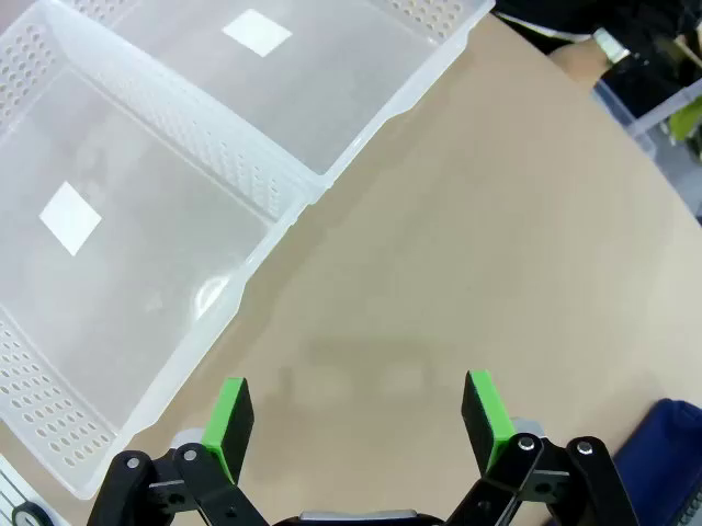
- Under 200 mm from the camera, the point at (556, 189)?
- No
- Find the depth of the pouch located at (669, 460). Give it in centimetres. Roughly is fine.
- ~25 cm
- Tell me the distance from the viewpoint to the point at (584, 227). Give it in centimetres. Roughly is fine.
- ~30 cm
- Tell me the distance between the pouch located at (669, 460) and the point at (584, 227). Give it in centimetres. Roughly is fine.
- ~24 cm
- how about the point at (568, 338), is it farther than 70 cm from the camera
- No
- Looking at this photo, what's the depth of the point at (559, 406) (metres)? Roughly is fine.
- ~0.28 m
